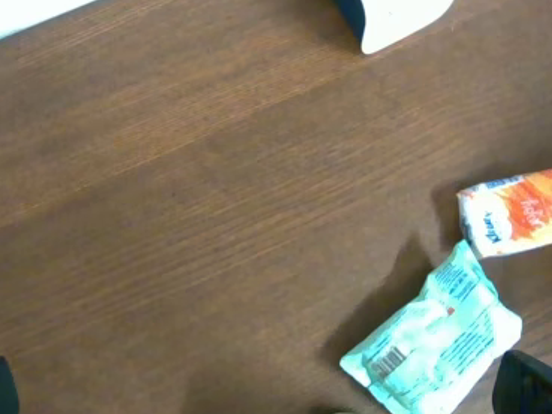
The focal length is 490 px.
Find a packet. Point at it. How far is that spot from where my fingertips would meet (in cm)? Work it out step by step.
Where the fingertips would meet: at (254, 383), depth ≈ 9.5 cm
Packet: at (422, 359), depth ≈ 34.0 cm
Ahead = object depth − fingertip depth = 34.0 − 9.5 = 24.5 cm
Right of the fingertips ≈ 11.5 cm
Down from the fingertips ≈ 7.0 cm
Straight-line distance = √(ahead² + right² + down²) = √(24.5² + 11.5² + 7.0²) = 28.0 cm
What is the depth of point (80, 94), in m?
0.398
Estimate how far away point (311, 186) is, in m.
0.389
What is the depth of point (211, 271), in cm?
37.5
